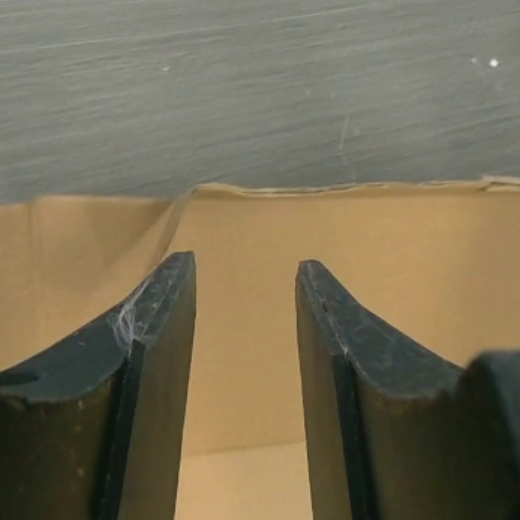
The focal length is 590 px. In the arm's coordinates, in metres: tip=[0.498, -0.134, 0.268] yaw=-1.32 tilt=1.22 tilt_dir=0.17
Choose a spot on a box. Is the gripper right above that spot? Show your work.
Box: pixel (478, 265)
Where the gripper would land: (156, 340)
Gap right in the image ~ 0.187 m
Gap up in the image ~ 0.043 m
Image right, in the arm's axes = (cos(yaw), sin(yaw)) = (cos(-1.32), sin(-1.32)) = (0.248, -0.969)
Image up, in the arm's axes = (-sin(yaw), cos(yaw)) = (0.969, 0.248)
Move = gap right * image right + gap up * image up = 0.187 * (0.248, -0.969) + 0.043 * (0.969, 0.248) = (0.088, -0.171) m
Goal = tip + move = (0.498, -0.134) + (0.088, -0.171) = (0.586, -0.305) m
Length of the move = sqrt(0.088**2 + (-0.171)**2) = 0.192 m
Lined up (within 0.02 m)? 0.192 >= 0.02, so no
